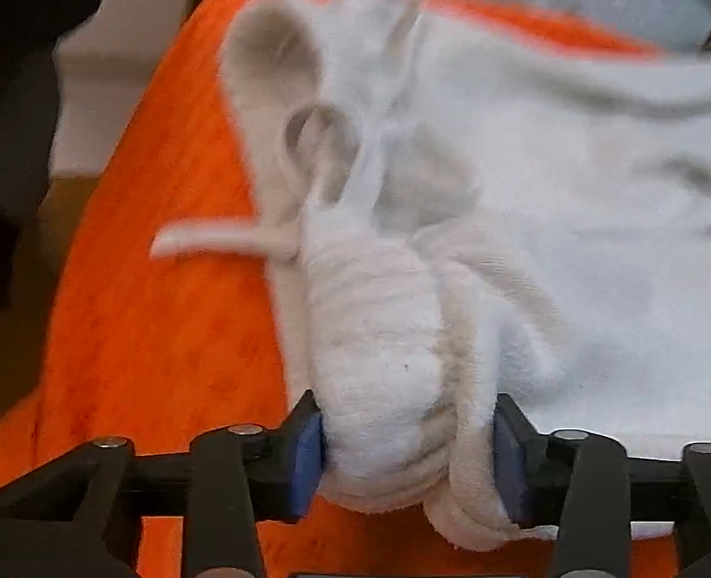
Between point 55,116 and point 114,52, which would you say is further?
point 114,52

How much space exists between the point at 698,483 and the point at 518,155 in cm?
32.5

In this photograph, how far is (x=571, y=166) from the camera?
1.276ft

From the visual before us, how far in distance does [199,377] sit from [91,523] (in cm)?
18.5

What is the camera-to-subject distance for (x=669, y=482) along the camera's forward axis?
0.272 feet

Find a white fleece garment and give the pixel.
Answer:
(552,208)

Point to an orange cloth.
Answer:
(153, 342)

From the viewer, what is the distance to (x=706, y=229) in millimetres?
397

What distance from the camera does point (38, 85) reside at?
45.9 centimetres

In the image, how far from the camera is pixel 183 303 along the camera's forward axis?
27.6 centimetres

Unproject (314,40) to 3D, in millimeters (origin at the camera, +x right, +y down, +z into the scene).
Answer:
(-21, -117, 278)

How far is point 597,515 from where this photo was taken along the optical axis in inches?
2.85

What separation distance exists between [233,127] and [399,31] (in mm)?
126

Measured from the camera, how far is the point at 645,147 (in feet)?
1.370

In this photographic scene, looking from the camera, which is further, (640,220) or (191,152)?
(640,220)

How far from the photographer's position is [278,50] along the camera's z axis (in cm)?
30.4

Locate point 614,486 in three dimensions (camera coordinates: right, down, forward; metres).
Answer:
(0.036, 0.028, 0.079)

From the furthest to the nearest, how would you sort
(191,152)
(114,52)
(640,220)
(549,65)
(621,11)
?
(114,52), (621,11), (549,65), (640,220), (191,152)

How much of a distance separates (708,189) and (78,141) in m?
1.226
